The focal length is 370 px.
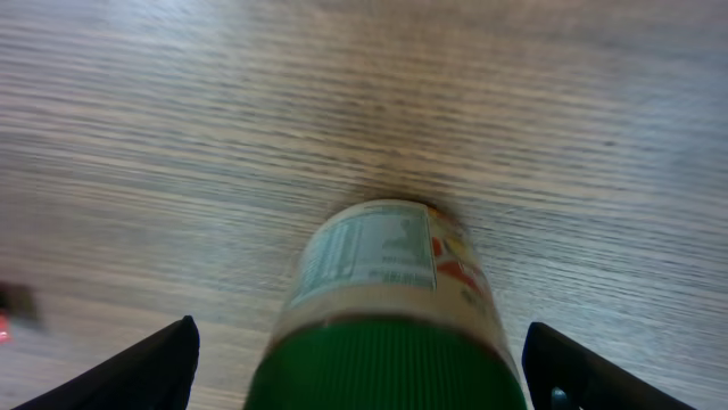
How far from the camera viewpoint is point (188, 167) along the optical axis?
13.6 cm

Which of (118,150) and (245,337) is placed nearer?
(118,150)

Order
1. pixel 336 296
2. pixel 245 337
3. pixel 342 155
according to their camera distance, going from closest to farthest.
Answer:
pixel 336 296 → pixel 342 155 → pixel 245 337

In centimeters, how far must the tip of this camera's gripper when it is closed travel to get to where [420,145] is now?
6.5

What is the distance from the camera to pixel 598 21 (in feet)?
0.339

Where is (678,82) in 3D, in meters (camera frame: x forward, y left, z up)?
(0.108, -0.094, 0.036)

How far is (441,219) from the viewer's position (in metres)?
0.126

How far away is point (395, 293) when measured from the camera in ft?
0.265

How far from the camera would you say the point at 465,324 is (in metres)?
0.078

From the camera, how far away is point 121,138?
0.133 meters

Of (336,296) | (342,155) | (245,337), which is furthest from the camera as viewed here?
(245,337)

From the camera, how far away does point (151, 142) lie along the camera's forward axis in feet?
0.436

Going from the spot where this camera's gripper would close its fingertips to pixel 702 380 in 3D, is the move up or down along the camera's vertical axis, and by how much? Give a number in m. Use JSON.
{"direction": "down", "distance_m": 0.040}

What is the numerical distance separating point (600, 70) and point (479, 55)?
0.118 ft

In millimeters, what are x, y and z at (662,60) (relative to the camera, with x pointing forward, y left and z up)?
(106, -88, 41)

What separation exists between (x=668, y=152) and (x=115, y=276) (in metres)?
0.218

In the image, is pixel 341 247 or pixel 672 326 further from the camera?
pixel 672 326

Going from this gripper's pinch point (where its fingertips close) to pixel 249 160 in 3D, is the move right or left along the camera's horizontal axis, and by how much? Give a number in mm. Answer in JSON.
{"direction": "left", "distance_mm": 39}

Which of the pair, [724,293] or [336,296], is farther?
[724,293]

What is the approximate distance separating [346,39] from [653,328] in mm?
161

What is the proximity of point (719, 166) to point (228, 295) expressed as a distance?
186 millimetres

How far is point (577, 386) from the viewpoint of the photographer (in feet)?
0.233

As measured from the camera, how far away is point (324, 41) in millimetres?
113

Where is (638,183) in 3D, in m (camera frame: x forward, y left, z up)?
(0.122, -0.093, 0.007)

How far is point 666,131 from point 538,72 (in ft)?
0.149

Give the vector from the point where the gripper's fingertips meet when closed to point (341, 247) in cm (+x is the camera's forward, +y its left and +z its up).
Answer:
(0.9, 0.5, 2.3)

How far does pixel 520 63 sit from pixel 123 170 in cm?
14.4
